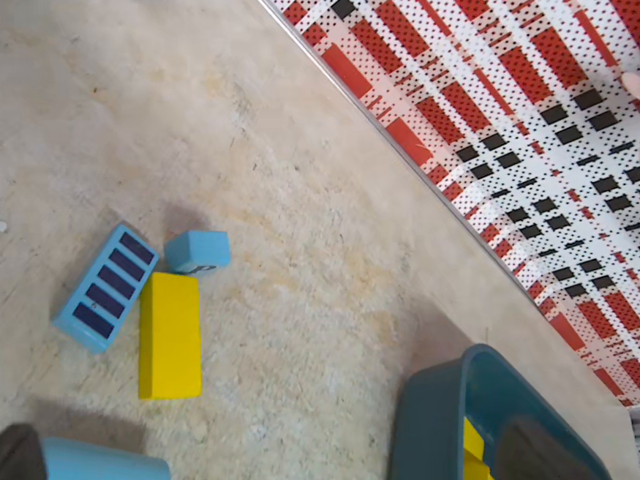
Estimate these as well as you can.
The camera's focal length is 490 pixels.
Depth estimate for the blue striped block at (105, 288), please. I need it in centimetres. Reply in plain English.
The blue striped block at (105, 288) appears at a camera distance of 24.8 centimetres.

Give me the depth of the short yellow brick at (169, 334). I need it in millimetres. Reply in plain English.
The short yellow brick at (169, 334) has a depth from the camera of 267 millimetres.

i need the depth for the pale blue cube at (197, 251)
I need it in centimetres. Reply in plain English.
From where the picture was taken, the pale blue cube at (197, 251) is about 27.9 centimetres away.

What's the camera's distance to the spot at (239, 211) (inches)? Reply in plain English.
The distance from the camera to the spot at (239, 211) is 13.8 inches.

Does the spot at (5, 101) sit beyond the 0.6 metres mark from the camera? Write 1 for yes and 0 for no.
0

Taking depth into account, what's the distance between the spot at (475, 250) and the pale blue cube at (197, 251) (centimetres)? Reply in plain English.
As the crow flies, the spot at (475, 250) to the pale blue cube at (197, 251) is 42.2 centimetres.

